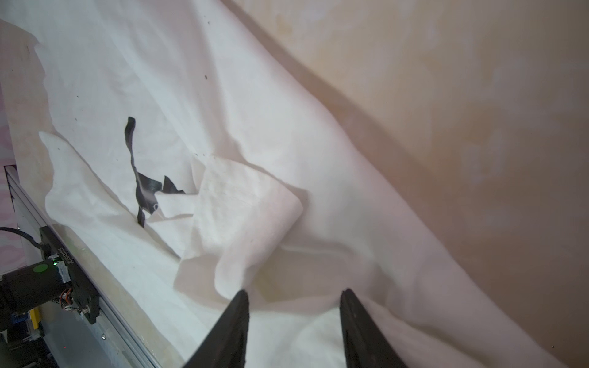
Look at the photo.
What's the forward offset of the cloth seen at (225, 106) from the fingertips along the tool axis?
roughly 61 mm
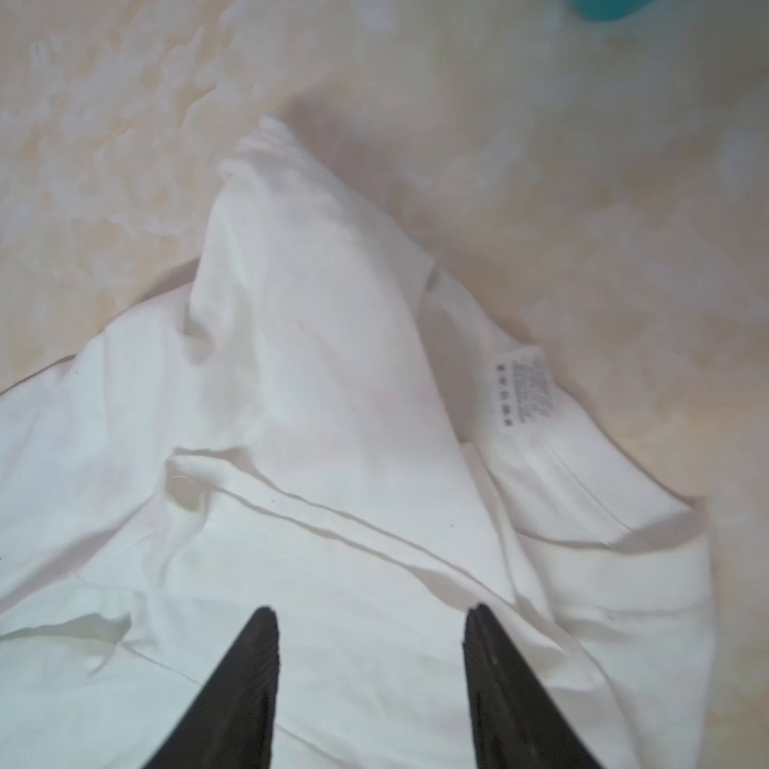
What's the forward offset of the small white tag from the fingertips along the tool axis?
roughly 94 mm
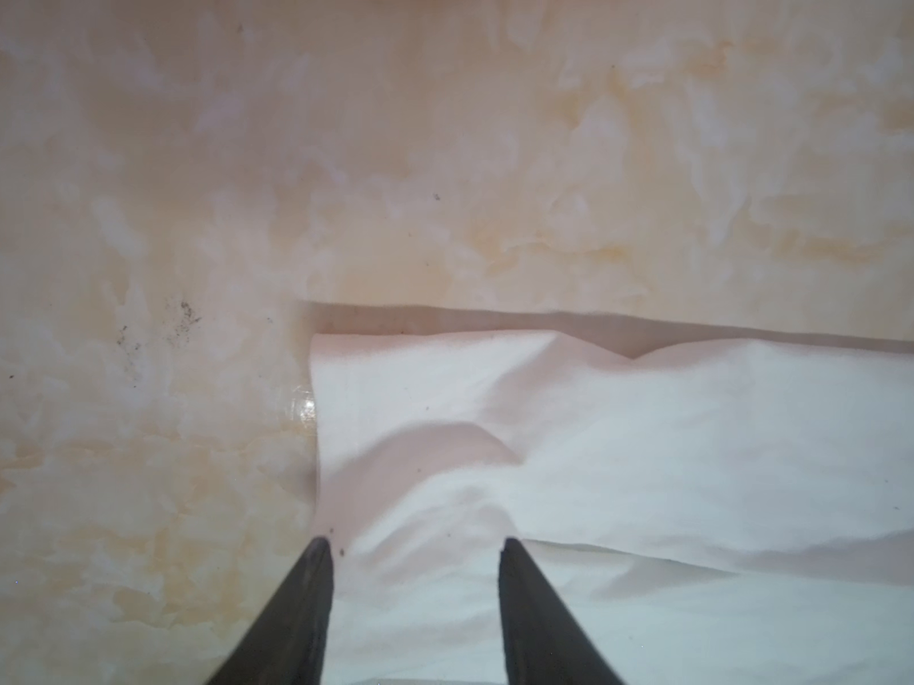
What's the forward offset of the cloth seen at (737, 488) from the fingertips along the tool axis?
roughly 91 mm
